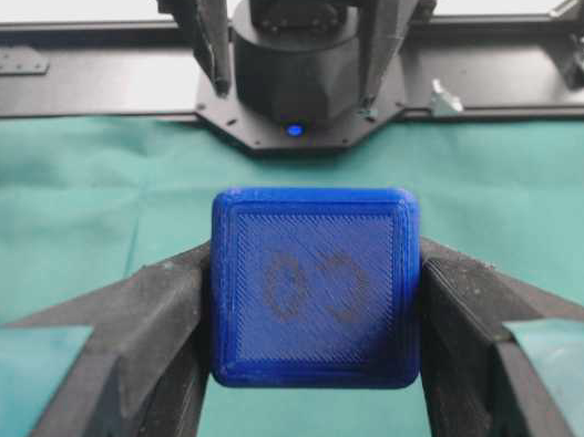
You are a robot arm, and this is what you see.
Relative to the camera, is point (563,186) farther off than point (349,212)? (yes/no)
yes
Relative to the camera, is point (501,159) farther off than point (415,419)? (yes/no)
yes
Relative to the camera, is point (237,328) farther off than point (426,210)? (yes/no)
no
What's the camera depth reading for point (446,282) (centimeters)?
13.1 centimetres
